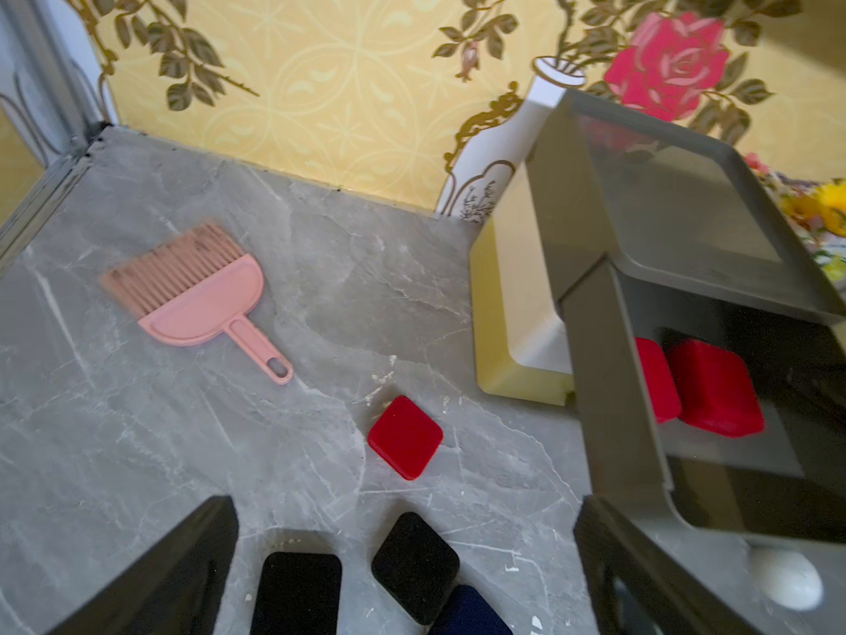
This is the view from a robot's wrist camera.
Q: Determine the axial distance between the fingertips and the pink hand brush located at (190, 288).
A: I'd say 10.7 in.
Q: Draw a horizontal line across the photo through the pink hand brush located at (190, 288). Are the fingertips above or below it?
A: In the photo, the fingertips are below the pink hand brush located at (190, 288).
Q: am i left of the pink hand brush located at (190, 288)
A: no
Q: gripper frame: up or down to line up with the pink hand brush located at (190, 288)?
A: You'd move down.
